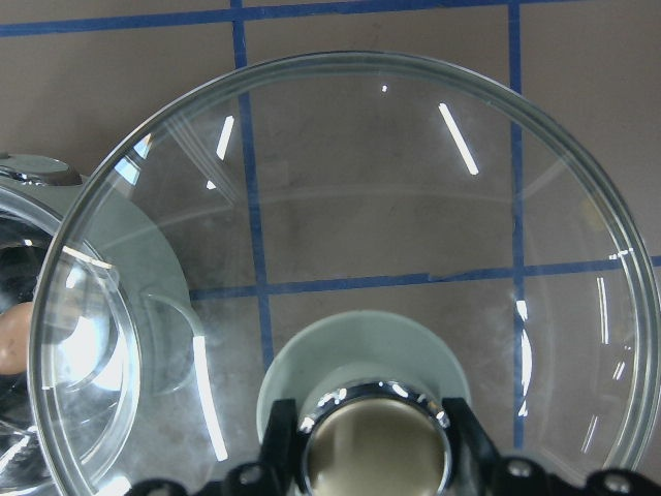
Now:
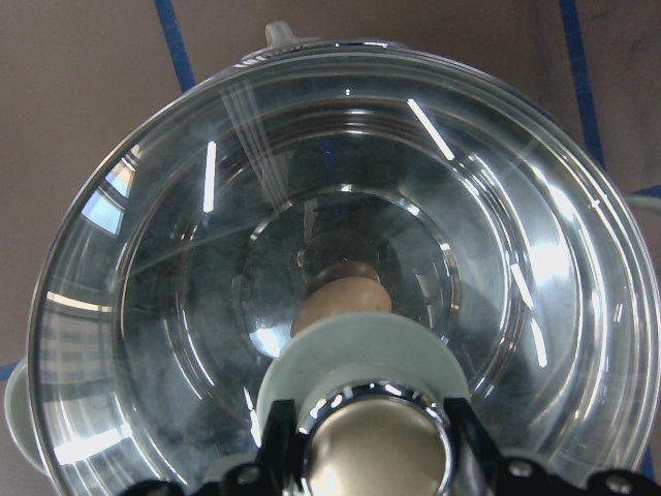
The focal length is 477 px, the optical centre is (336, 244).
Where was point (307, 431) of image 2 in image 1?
moved
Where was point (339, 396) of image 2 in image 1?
moved
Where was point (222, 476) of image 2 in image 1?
on the gripper
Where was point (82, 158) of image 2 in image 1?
out of view
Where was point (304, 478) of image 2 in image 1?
moved
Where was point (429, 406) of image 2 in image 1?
moved
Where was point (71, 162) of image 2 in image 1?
out of view
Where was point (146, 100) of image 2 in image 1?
out of view
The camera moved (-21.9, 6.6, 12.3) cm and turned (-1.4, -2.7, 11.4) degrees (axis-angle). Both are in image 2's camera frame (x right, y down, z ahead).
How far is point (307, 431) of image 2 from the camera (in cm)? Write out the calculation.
Match in image 1: it moved, so can't triangulate
Depth by eye ≈ 13.3 cm
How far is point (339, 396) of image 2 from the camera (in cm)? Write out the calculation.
Match in image 1: it moved, so can't triangulate
Depth by eye ≈ 13.4 cm
